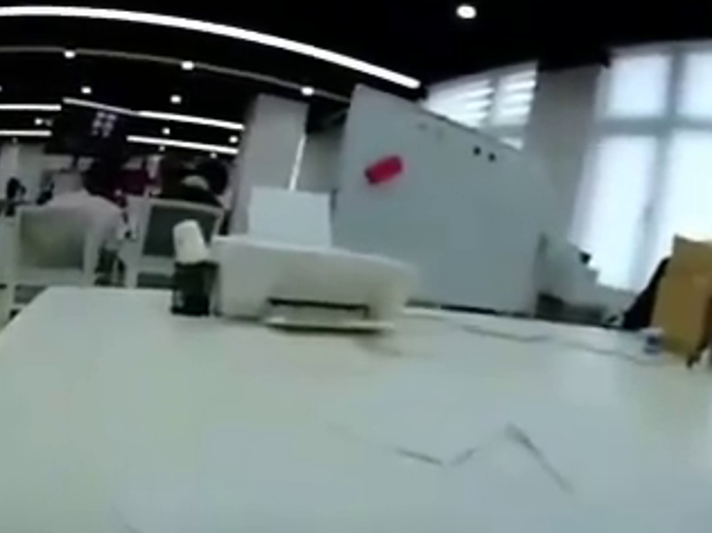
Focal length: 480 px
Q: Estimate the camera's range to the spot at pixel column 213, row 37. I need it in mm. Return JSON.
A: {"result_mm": 4652}
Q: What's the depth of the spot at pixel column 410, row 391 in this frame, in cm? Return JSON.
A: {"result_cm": 60.9}
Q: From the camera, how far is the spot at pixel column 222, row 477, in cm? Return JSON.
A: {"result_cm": 33.1}
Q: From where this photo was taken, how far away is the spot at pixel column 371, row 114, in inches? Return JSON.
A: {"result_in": 52.5}
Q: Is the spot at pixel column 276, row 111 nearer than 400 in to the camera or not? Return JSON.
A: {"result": true}
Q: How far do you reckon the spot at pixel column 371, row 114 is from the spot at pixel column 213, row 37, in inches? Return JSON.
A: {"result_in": 168.1}
